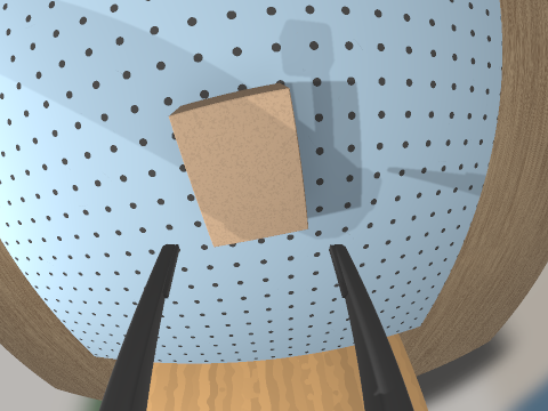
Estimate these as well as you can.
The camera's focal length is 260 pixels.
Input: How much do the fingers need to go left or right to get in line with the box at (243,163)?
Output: 6 mm to the left
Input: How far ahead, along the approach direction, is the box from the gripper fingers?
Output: ~73 mm
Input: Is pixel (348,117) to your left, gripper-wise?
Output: Nope
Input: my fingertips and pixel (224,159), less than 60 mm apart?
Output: Nope
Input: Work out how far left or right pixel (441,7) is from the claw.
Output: 181 mm to the right
